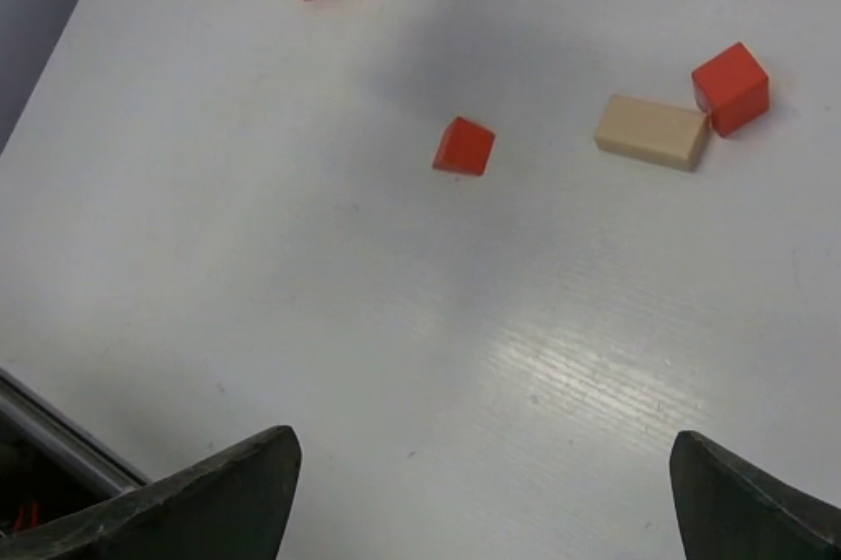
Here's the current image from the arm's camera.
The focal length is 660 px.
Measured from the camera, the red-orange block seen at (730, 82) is 0.336m away.
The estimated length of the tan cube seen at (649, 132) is 0.061m.
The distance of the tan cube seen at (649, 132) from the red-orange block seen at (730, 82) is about 0.049m.
